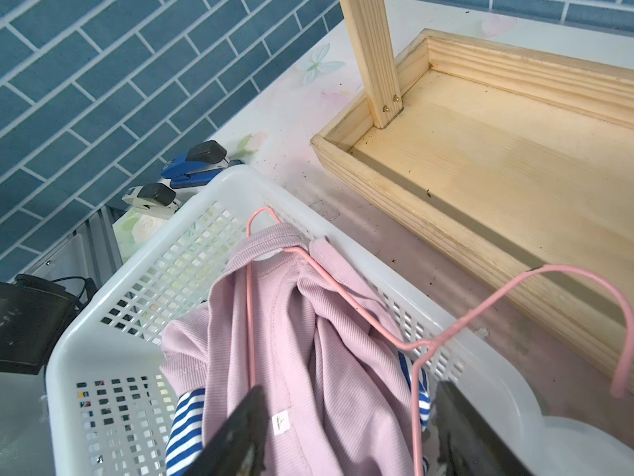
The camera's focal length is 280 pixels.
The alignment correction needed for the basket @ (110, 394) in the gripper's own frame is 22.4 centimeters left and 15.9 centimeters down.
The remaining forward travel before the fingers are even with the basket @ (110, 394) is 11.1 centimeters.
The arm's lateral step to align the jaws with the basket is 22.4 centimeters left.
